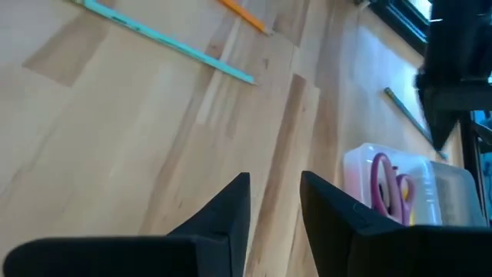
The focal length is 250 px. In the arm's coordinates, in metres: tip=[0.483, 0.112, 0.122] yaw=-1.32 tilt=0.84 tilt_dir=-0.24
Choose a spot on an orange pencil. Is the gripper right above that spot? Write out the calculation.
Orange pencil: at (258, 24)
Going straight down, the gripper lands at: (197, 205)
Gap right in the picture ≈ 0.052 m
Gap up in the picture ≈ 0.202 m
Picture right, in the arm's axes = (cos(yaw), sin(yaw)) = (cos(-1.32), sin(-1.32)) = (0.248, -0.969)
Picture up, in the arm's axes = (-sin(yaw), cos(yaw)) = (0.969, 0.248)
Move = gap right × picture right + gap up × picture up = 0.052 × (0.248, -0.969) + 0.202 × (0.969, 0.248) = (0.209, 0.000) m
New position = tip + move = (0.483, 0.112) + (0.209, 0.000) = (0.692, 0.112) m
Length of the move = √(0.209² + 0.000²) = 0.209 m
Lined up (within 0.02 m)? 0.209 ≥ 0.02, so no
